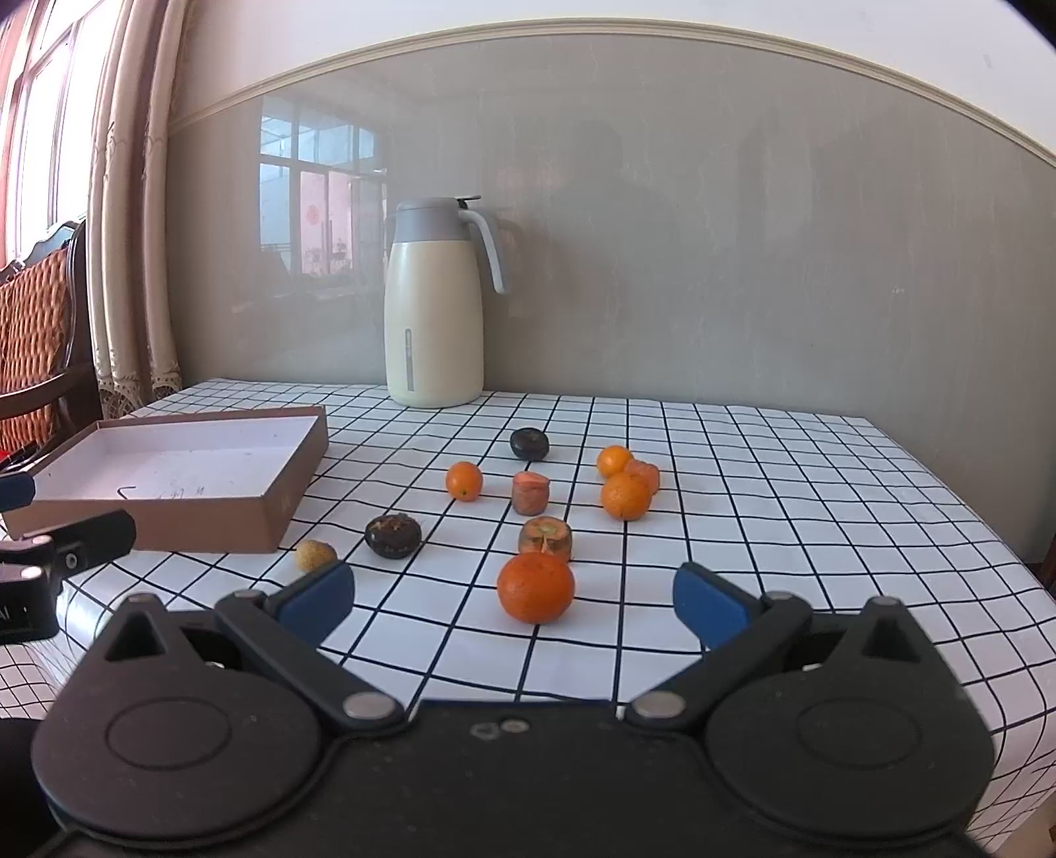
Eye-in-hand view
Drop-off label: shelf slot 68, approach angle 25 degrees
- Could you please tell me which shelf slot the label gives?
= Slot 68
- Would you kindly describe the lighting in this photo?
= Soft daylight from the left
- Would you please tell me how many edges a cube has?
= A cube has twelve edges.
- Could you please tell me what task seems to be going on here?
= Picking up or sorting produce
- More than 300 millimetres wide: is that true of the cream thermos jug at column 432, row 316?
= Nope
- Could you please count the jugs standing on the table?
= One
